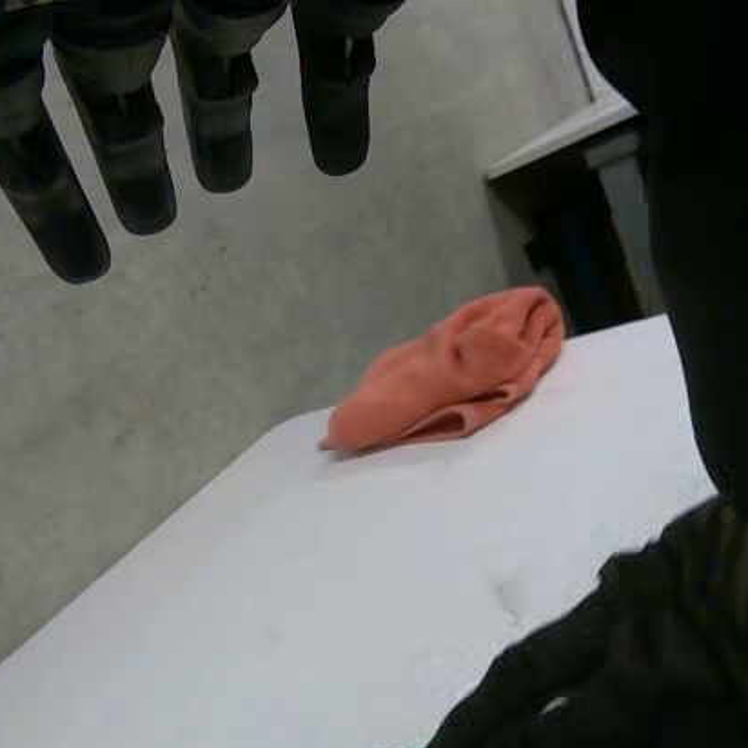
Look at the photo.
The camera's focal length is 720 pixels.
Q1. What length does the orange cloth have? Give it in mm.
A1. 258 mm

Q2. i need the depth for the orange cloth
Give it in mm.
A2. 630 mm

